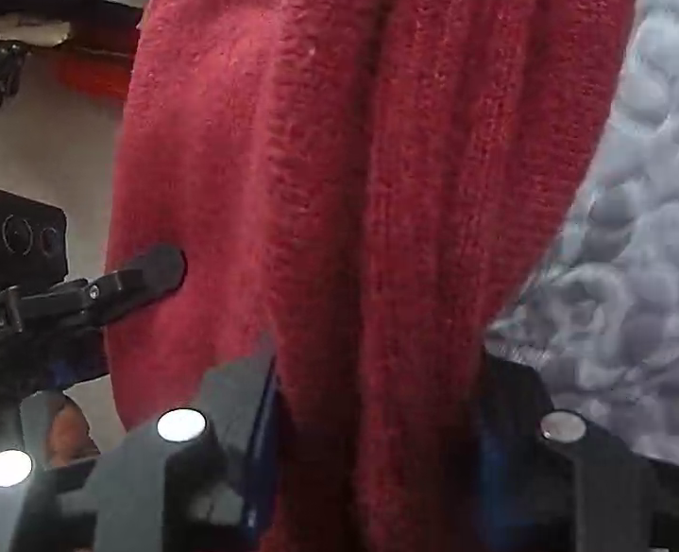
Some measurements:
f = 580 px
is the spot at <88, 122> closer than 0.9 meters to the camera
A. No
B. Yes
A. No
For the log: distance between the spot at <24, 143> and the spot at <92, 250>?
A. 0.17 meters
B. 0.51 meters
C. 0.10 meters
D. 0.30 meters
B. 0.51 meters
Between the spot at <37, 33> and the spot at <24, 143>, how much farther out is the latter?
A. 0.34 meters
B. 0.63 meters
A. 0.34 meters
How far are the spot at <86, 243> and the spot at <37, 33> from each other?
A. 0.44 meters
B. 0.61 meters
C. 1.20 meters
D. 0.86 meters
D. 0.86 meters
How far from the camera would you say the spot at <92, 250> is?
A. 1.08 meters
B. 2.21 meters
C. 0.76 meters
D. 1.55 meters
B. 2.21 meters
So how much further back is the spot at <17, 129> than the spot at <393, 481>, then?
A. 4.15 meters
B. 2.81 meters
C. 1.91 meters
C. 1.91 meters
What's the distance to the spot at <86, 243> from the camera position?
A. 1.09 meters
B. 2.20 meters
B. 2.20 meters
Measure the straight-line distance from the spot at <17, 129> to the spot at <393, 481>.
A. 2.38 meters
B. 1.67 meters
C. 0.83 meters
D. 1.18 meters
A. 2.38 meters
